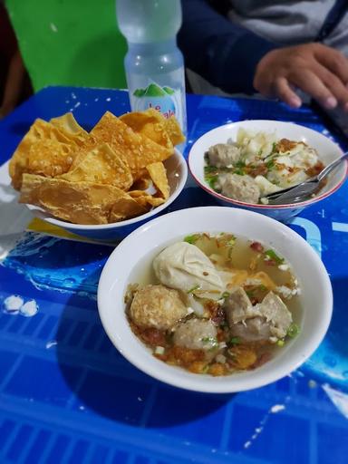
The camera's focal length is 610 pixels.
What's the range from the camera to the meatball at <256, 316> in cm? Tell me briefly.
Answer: Around 43.3 cm.
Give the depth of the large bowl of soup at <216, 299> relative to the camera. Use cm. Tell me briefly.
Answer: Roughly 47.2 cm.
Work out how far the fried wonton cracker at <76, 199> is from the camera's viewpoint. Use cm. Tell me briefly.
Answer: About 49.1 cm.
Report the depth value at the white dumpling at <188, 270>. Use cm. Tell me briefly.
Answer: 47.3 cm from the camera.
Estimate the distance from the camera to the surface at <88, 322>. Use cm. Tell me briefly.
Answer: Maybe 47.5 cm.
